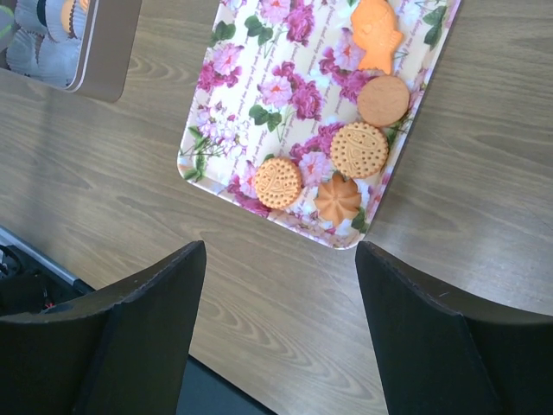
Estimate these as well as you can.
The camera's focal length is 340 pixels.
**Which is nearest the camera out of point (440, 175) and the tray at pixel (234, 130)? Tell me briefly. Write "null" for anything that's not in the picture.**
point (440, 175)

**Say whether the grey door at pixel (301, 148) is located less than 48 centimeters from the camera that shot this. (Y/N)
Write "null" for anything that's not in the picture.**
null

